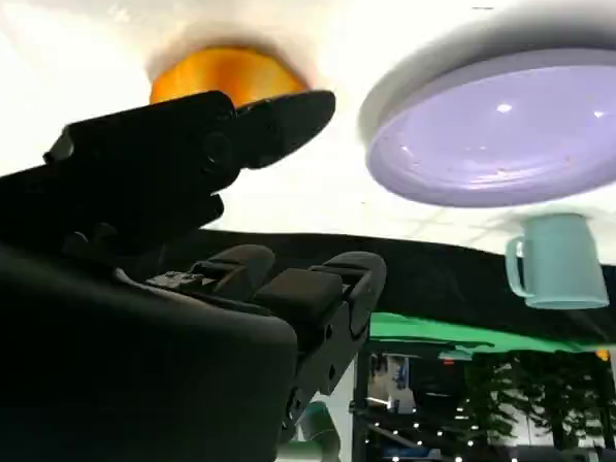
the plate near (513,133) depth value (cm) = 29.5
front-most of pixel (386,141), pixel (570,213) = pixel (386,141)
